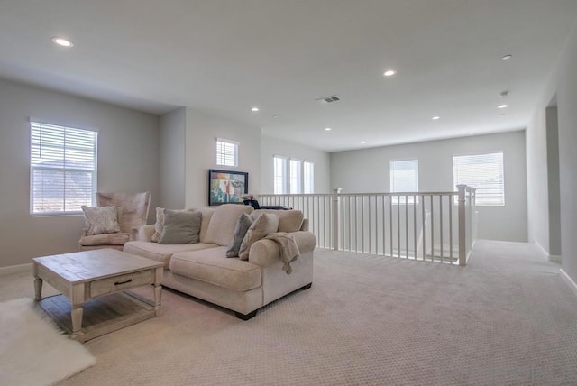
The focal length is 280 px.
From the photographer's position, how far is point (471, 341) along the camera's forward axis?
1947 millimetres

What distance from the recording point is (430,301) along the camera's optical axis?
2664 millimetres

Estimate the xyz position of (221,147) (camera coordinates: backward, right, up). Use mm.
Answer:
(-5672, -1363, 924)

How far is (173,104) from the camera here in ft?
16.0

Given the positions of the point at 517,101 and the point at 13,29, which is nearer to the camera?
the point at 13,29

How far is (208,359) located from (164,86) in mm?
3725

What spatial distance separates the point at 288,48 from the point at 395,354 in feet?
9.75

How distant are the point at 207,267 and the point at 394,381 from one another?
163cm

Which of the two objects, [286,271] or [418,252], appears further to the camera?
[418,252]

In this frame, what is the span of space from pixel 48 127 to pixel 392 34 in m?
4.90

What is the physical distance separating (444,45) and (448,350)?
2.90 metres

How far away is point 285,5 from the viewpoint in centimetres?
236

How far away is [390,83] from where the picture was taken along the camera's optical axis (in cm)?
397

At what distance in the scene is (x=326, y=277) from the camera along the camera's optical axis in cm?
347

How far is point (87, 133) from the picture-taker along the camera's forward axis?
462 cm

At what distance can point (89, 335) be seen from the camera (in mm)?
2000

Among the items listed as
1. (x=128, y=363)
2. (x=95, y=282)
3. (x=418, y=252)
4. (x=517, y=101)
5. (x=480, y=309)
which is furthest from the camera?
(x=418, y=252)

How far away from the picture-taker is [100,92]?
4309 mm

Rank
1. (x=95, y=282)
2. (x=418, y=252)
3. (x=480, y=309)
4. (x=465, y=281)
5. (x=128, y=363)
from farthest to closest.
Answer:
1. (x=418, y=252)
2. (x=465, y=281)
3. (x=480, y=309)
4. (x=95, y=282)
5. (x=128, y=363)

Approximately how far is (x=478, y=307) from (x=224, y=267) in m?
2.29

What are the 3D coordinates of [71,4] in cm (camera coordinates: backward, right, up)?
(-235, -182, 158)

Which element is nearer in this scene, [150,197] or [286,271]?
[286,271]

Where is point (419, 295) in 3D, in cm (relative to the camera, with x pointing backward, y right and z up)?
(-283, 133, -104)
